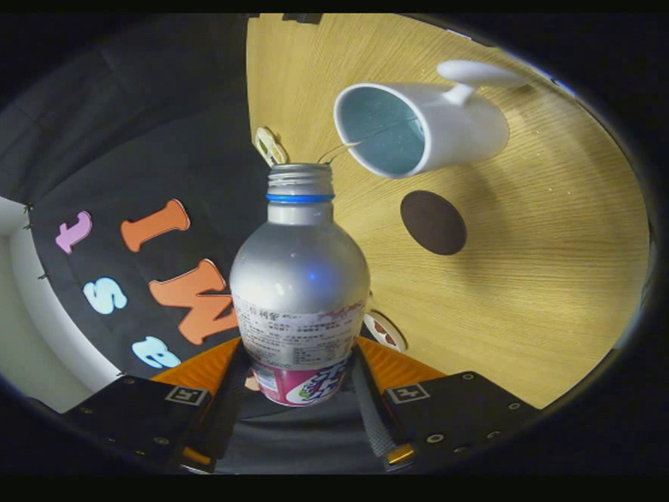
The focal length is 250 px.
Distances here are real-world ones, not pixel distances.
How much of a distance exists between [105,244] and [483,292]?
3.289 ft

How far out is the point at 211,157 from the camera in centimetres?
69.3

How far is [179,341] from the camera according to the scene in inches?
27.42

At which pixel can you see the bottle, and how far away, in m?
[300,289], 0.084 m

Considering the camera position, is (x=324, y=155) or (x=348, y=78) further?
(x=324, y=155)

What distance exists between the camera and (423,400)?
0.221 feet

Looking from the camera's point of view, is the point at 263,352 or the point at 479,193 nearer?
the point at 263,352

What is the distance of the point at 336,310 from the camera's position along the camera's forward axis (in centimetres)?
9.1

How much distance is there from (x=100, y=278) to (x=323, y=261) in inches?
37.56

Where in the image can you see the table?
(555, 289)

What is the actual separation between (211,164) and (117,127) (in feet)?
1.411

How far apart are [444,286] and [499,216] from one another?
132mm

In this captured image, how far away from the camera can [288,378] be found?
0.104 m

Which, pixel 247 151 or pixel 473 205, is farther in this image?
pixel 247 151

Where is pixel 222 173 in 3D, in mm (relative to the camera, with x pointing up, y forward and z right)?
(296, 713, -356)

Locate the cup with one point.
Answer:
(427,127)

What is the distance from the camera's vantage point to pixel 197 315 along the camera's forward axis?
0.716m

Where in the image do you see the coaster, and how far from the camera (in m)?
(433, 222), 0.221 m

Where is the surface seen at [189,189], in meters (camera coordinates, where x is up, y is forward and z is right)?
(0.236, 0.680, -0.462)

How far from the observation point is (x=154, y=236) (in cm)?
65.1

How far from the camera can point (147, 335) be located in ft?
2.136
